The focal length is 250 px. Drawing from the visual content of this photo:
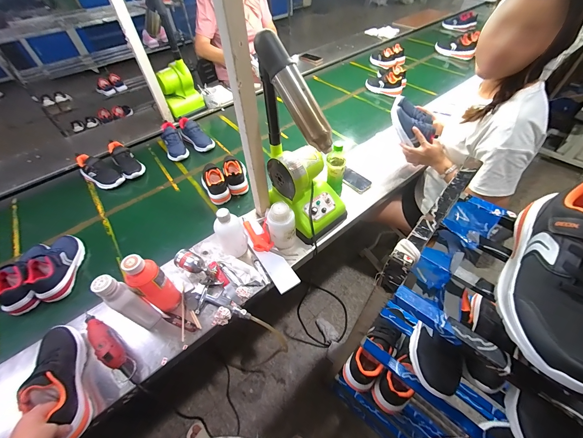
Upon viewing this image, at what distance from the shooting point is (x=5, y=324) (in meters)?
0.683

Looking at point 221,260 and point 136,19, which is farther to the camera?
point 136,19

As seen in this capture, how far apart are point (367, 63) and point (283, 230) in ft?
5.594

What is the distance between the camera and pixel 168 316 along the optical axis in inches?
26.61

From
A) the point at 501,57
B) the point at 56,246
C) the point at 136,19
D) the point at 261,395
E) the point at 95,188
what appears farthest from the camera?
the point at 136,19

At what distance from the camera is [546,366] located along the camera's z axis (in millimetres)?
249

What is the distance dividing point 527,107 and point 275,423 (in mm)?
1454

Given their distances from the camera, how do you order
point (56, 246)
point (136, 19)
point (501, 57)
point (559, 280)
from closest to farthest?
point (559, 280)
point (501, 57)
point (56, 246)
point (136, 19)

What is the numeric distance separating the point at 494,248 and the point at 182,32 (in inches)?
103.82

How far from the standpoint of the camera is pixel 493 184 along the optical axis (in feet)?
2.375

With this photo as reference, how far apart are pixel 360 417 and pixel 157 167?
4.599 feet

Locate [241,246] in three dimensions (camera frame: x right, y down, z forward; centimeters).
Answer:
(-15.0, 8.2, 74.6)

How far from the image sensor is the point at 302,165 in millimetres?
729

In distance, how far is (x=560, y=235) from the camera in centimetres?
28.8

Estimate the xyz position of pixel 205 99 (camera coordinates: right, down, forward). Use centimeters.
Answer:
(-46.6, -65.0, 136.2)

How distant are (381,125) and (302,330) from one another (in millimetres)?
1208

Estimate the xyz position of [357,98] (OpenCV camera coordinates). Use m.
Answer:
(0.400, -0.725, 1.507)

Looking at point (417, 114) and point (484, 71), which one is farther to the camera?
point (417, 114)

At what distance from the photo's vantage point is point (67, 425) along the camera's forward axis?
0.487 m

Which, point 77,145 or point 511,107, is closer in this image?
point 511,107

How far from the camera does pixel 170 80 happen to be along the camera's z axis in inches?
47.64

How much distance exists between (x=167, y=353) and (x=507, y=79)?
1.125 m

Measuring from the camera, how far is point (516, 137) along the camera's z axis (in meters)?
0.662
